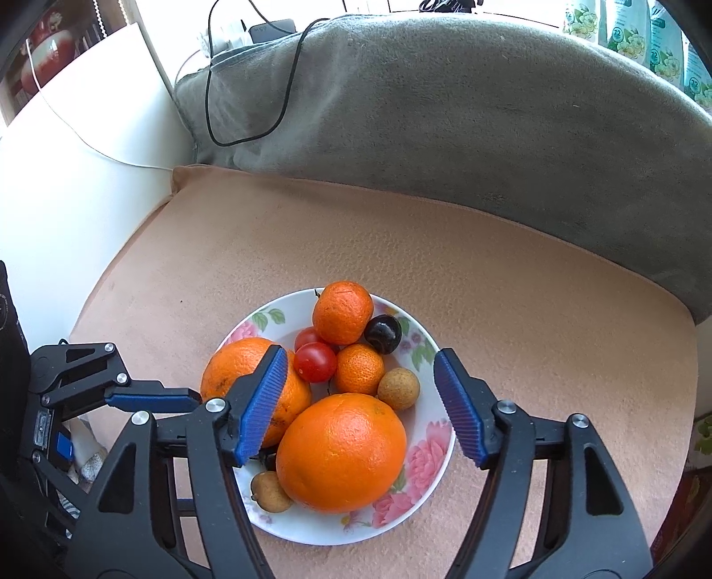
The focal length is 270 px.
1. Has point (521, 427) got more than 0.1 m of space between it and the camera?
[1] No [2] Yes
1
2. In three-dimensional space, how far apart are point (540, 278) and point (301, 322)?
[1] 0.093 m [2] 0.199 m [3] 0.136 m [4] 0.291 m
2
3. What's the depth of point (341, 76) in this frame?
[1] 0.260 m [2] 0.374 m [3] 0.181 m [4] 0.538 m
3
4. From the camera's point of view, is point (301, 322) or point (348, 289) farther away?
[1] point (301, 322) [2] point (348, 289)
1
